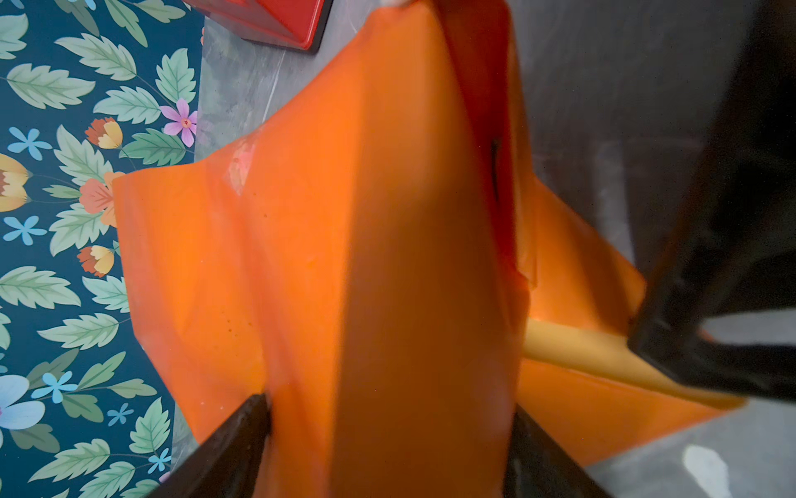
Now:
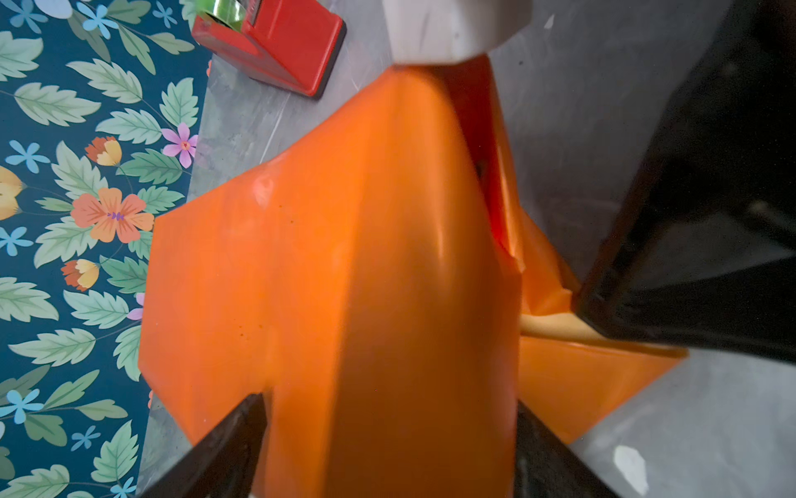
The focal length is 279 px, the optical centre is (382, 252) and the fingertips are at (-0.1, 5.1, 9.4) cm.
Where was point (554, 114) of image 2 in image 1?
[607, 31]
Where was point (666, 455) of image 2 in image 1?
[755, 461]
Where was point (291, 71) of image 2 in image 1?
[284, 22]
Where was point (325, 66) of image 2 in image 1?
[320, 10]
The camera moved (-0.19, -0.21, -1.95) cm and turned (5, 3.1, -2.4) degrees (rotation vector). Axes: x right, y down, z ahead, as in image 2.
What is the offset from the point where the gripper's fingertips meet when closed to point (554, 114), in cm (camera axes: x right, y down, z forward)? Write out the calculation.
In image 1: (607, 31)
Lens distortion: small
Corrected for the turn = (607, 31) rotated by (-5, -3.1, 2.4) degrees = (579, 84)
Shift in y = 84 − 114 = -30 px
Pixels from centre = 84 − 252 = -168 px
Depth = (focal length × move down − pixels from centre × move ahead) / shift = (279 × (-0.21) − (-168) × (-1.95)) / (-30) = (-58.59 − 327.6) / (-30) = -386.19 / (-30) = 12.9 cm
Right of the camera ≈ 8.0 cm
Down from the camera ≈ -6.0 cm
Offset = (right, down, depth) − fingertips = (8.0, -6.0, 12.9) − (-0.1, 5.1, 9.4) = (8.1, -11.1, 3.5) cm
If I closed now, would that point be between the fingertips? no
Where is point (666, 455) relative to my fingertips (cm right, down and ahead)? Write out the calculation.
In image 1: (755, 461)
Lens distortion: small
Corrected for the turn = (755, 461) rotated by (-5, -3.1, 2.4) degrees = (731, 501)
Shift in x = 731 − 666 = 65 px
Pixels from centre = 731 − 382 = 349 px
Depth = (focal length × move right − pixels from centre × move ahead) / shift = (279 × (-0.19) − 349 × (-1.95)) / 65 = (-53.01 − (-680.55)) / 65 = 627.54 / 65 = 9.7 cm
Right of the camera ≈ 9.9 cm
Down from the camera ≈ 6.6 cm
Offset = (right, down, depth) − fingertips = (9.9, 6.6, 9.7) − (-0.1, 5.1, 9.4) = (10.0, 1.5, 0.3) cm
If I closed now, would that point be between the fingertips? no
